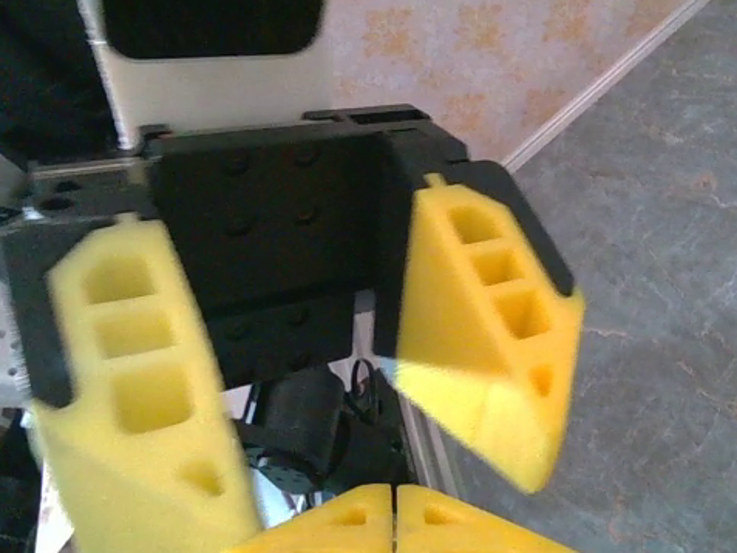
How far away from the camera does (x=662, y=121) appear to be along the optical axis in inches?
19.40

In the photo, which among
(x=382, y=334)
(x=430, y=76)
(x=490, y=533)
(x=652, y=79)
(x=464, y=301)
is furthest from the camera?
(x=430, y=76)

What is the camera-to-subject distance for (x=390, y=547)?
0.071 metres

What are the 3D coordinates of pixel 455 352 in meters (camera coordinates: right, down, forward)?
(0.018, 0.016, 0.125)

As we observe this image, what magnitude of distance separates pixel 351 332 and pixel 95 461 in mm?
96

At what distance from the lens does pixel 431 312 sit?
132mm

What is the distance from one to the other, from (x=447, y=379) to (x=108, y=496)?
0.234 feet

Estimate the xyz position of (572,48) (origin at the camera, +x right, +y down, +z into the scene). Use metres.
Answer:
(0.218, -0.243, 0.637)

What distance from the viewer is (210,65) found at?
0.431 feet

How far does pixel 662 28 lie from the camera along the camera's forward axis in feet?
1.877

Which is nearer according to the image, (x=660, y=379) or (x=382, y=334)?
(x=382, y=334)

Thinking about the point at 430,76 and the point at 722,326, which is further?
the point at 430,76

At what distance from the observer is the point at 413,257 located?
0.448 ft

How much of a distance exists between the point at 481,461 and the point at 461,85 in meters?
0.398

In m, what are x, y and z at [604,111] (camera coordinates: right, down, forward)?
(0.219, -0.153, 0.551)

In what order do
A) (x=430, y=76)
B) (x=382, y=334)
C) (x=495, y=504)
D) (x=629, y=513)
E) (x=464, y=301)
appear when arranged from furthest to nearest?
(x=430, y=76), (x=495, y=504), (x=629, y=513), (x=382, y=334), (x=464, y=301)

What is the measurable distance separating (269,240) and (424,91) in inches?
21.26

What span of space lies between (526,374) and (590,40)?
0.626 m

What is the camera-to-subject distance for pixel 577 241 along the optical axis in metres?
0.491

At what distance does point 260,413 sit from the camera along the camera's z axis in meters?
0.417

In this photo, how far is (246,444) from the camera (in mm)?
408

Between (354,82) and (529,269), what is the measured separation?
0.547 metres

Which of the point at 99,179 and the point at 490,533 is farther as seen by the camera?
the point at 99,179
